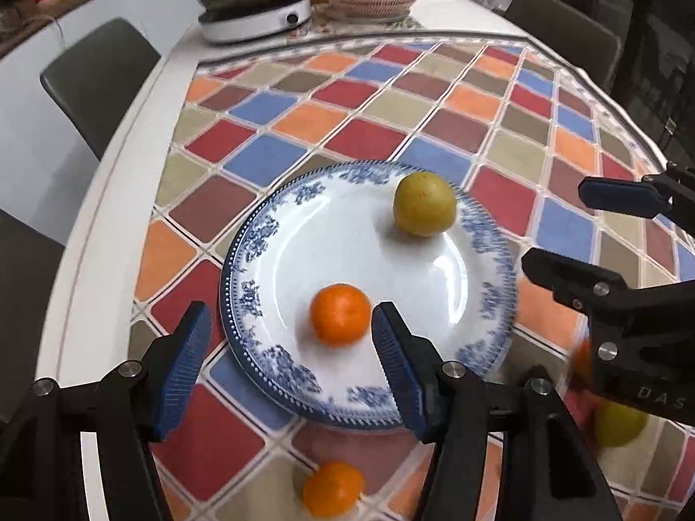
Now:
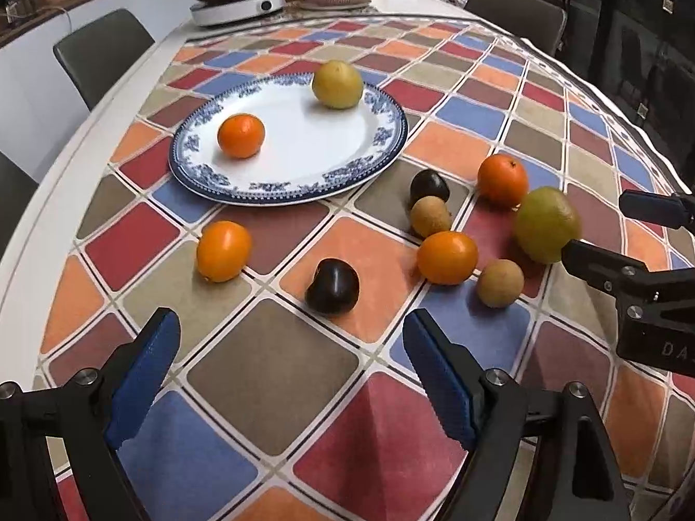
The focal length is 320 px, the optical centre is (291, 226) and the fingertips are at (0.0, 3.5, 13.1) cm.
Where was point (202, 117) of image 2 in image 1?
[254, 244]
